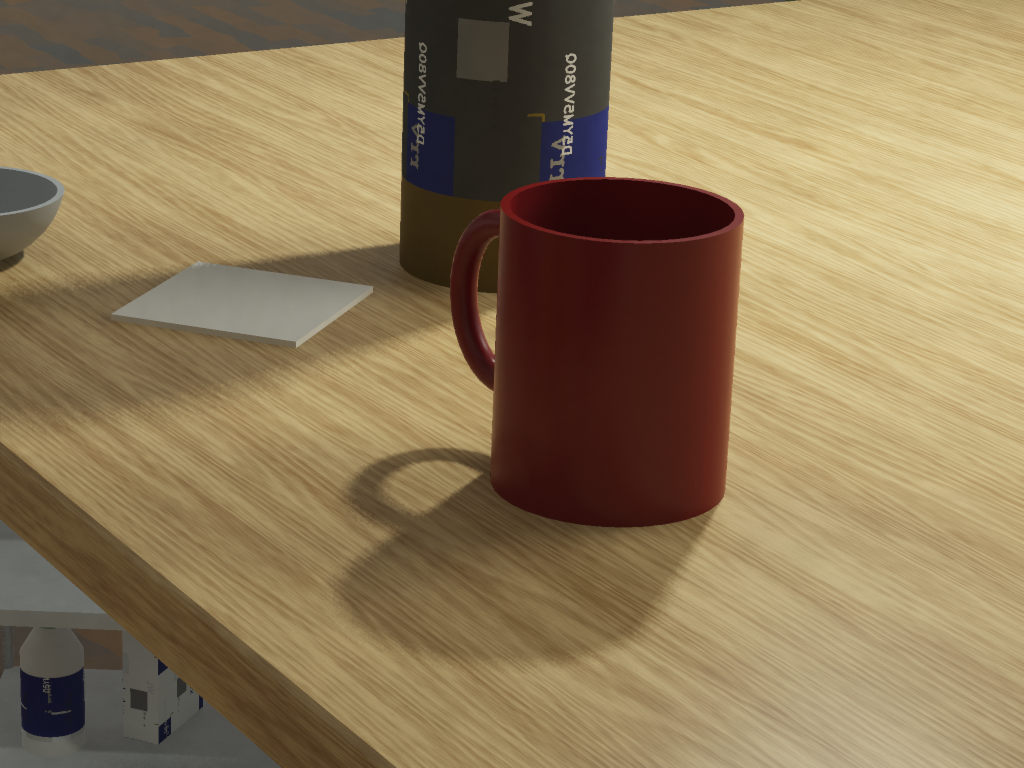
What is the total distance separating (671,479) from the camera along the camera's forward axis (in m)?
0.879

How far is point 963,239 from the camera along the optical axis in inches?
48.18

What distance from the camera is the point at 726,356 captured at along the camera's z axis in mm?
883

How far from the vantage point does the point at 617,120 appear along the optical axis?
1.417 m

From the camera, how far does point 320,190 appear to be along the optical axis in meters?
1.262

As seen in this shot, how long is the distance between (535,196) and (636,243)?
0.072m

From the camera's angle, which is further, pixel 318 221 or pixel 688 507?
pixel 318 221

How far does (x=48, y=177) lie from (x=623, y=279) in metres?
0.394

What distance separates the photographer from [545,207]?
0.914 m

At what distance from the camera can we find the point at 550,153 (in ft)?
3.617

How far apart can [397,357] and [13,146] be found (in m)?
0.364

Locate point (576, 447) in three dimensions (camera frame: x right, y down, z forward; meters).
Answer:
(0.021, 0.021, 0.872)

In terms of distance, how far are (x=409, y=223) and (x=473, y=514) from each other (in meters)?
0.274

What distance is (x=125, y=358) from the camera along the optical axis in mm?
1022

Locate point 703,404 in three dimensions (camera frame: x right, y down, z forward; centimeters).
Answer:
(6.3, 0.7, 87.8)

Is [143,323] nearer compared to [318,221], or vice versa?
[143,323]

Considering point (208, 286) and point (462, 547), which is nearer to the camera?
point (462, 547)
